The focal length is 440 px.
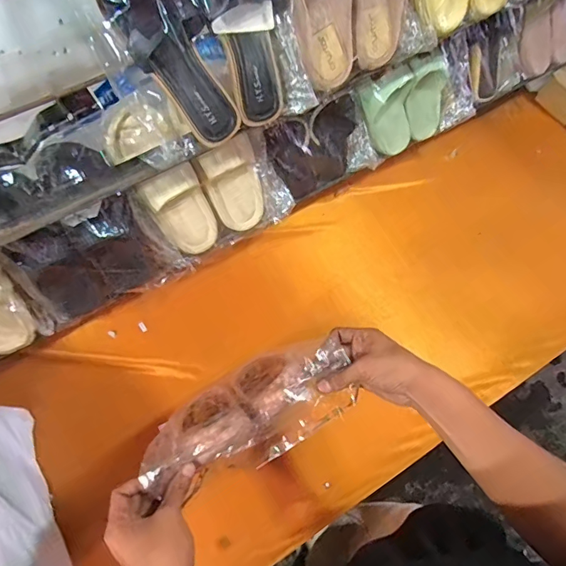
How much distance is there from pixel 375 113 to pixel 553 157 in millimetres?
626

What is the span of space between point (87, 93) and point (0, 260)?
0.888 feet

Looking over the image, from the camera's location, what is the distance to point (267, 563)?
2.172 feet

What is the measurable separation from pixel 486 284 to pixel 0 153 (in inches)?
33.67

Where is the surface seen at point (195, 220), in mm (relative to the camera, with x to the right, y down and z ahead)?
(-154, -110, 763)

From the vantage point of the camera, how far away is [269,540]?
680 mm

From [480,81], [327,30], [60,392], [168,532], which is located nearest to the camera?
[168,532]

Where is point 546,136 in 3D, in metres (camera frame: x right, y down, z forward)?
(0.666, -0.371, 1.104)

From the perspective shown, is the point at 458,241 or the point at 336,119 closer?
the point at 336,119

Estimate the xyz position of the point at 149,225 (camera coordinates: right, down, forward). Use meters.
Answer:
(-0.213, -0.092, 0.698)

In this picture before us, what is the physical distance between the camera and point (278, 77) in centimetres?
56.0

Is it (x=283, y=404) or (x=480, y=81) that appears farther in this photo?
(x=480, y=81)

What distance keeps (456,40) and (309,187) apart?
0.36 metres

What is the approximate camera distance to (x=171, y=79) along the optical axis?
51.0cm

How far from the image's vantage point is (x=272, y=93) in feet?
1.85

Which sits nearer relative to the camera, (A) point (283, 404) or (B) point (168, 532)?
(B) point (168, 532)

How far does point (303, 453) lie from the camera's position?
72.6cm

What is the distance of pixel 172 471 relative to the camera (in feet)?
1.57

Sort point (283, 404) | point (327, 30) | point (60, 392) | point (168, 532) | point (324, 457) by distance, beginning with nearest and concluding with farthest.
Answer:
1. point (168, 532)
2. point (283, 404)
3. point (327, 30)
4. point (324, 457)
5. point (60, 392)

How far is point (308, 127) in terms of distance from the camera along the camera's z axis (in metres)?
0.78

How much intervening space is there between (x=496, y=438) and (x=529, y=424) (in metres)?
1.15

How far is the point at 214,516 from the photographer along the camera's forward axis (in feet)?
2.20

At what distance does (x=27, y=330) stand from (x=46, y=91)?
41.3cm
